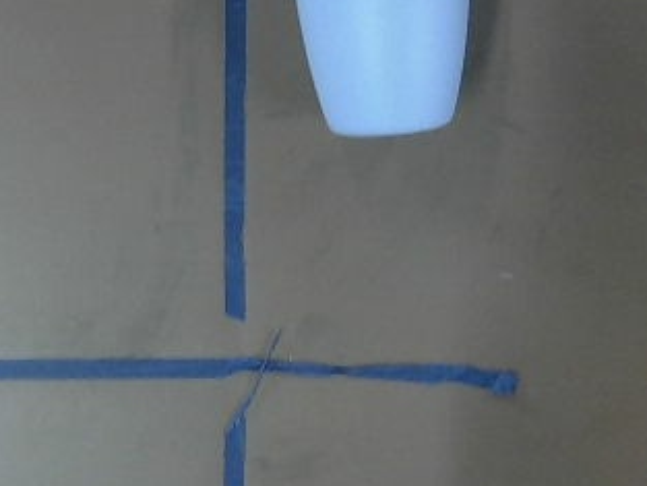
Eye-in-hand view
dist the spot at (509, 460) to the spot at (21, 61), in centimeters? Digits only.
30.3
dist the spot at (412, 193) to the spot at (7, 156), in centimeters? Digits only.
19.2
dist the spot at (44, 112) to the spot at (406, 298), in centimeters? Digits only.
19.3
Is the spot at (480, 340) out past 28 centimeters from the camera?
yes
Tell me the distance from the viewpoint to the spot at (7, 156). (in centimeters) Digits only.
43.4
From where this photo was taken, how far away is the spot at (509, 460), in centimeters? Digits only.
48.3
